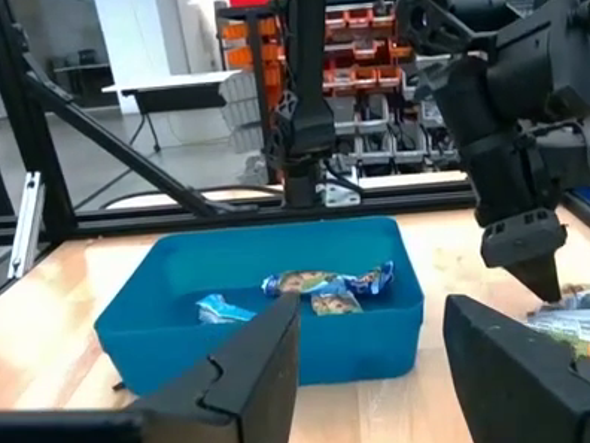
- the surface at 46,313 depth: 53.5 cm
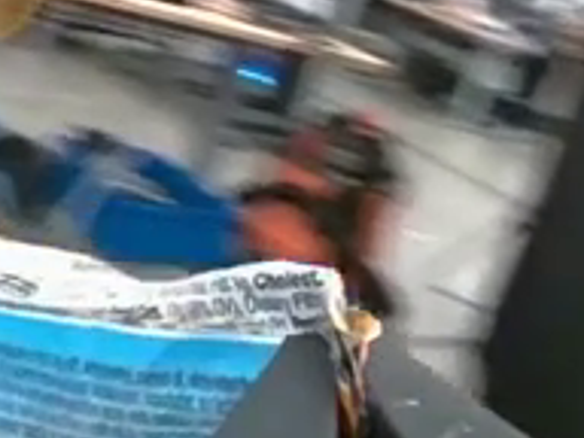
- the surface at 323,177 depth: 299.8 cm
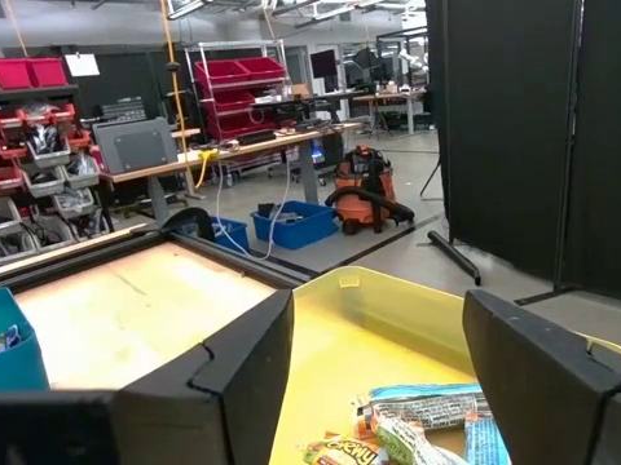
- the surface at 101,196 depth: 224.5 cm
